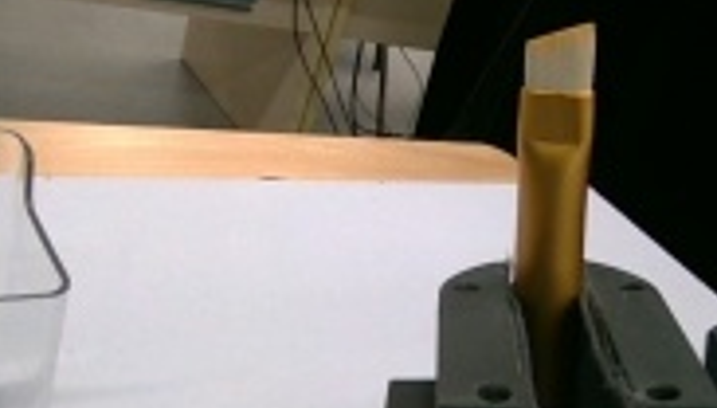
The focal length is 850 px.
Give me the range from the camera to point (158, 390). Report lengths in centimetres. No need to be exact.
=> 33 centimetres.
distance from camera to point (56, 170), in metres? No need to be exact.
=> 0.48 metres.
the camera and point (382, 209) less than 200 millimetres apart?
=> No.
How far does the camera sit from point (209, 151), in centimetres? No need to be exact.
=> 56 centimetres.
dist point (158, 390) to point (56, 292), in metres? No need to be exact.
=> 0.11 metres.
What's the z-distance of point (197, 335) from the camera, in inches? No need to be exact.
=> 14 inches.
